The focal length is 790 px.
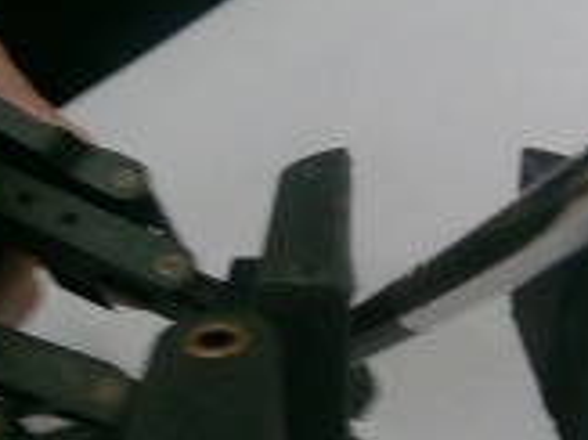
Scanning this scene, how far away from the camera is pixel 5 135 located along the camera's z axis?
16.7cm

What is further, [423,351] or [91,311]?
[91,311]

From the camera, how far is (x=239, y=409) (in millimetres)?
62

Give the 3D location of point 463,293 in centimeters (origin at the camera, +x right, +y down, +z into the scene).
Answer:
(1.8, 0.8, 8.4)

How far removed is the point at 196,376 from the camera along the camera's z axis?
0.07 meters

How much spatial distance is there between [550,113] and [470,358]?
0.11m

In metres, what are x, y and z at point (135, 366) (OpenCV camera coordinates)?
(-0.056, 0.053, 0.293)

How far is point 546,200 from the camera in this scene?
0.07 m

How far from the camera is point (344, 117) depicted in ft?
1.16

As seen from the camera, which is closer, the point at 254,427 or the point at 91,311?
the point at 254,427

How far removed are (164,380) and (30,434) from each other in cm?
10.1

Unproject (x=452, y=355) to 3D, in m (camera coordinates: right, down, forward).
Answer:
(0.047, 0.040, 0.230)

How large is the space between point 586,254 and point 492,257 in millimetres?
11

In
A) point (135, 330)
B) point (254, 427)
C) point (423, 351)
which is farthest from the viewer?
point (135, 330)

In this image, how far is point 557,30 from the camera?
1.074ft

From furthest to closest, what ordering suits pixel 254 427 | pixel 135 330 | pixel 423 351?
pixel 135 330
pixel 423 351
pixel 254 427

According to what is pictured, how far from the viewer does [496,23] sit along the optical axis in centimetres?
35.4

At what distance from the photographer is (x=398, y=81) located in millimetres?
356

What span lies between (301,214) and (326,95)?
0.29 m

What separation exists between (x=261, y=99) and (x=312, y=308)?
0.33 m

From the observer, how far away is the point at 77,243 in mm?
162

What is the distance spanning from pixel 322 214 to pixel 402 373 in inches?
6.07
